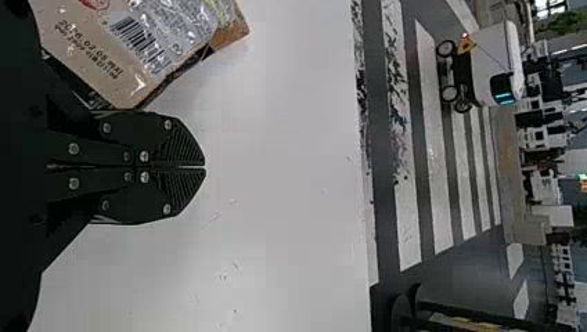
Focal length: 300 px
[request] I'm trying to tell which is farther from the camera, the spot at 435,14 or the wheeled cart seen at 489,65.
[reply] Farther: the spot at 435,14
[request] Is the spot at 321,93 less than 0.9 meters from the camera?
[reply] Yes
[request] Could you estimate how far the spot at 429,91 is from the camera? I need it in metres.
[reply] 3.01 meters, roughly.
